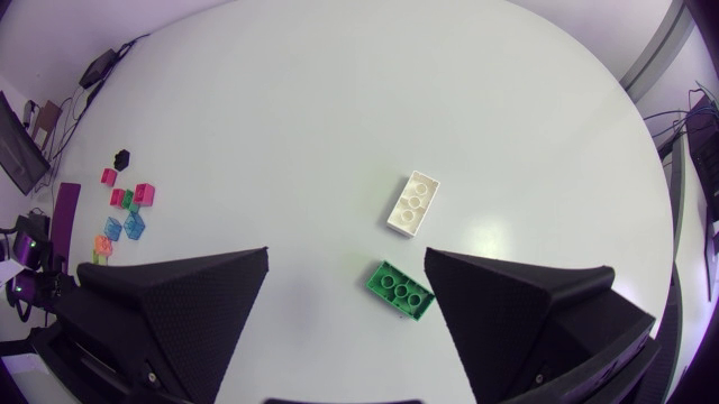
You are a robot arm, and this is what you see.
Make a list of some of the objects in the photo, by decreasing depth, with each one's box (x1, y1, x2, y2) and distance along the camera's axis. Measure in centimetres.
- pink plastic block: [133, 183, 155, 206], 30.4 cm
- blue plastic block: [124, 212, 145, 240], 28.6 cm
- white toy brick: [386, 171, 439, 237], 25.7 cm
- green toy brick: [366, 261, 435, 321], 23.2 cm

